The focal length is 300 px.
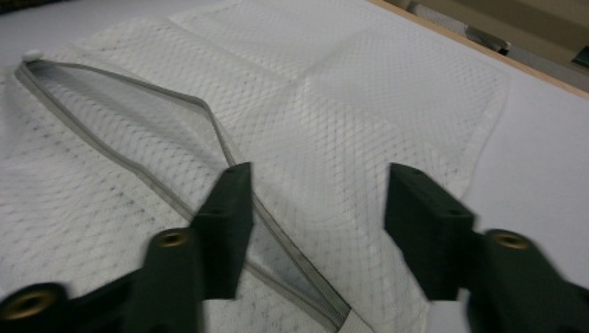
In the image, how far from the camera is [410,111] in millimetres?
235

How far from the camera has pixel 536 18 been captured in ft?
3.399

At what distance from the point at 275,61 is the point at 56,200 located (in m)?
0.177

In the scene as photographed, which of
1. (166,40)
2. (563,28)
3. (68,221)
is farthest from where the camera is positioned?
(563,28)

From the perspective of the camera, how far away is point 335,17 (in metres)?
0.325

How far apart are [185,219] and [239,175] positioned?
66 millimetres

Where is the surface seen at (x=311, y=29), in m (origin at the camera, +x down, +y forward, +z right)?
(-0.135, 0.297, 0.018)

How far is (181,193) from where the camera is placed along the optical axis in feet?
0.507

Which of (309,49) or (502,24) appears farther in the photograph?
(502,24)

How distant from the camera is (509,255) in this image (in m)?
0.061

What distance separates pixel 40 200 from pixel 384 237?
0.169m

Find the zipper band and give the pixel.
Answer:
(278,243)

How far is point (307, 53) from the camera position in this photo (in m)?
0.266

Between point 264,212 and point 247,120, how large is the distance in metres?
0.072

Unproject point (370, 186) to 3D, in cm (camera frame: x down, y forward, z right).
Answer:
(1.2, 17.8, 4.5)

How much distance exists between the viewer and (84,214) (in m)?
0.141

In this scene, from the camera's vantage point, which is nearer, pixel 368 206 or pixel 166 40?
pixel 368 206

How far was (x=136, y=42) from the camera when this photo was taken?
23.9 cm
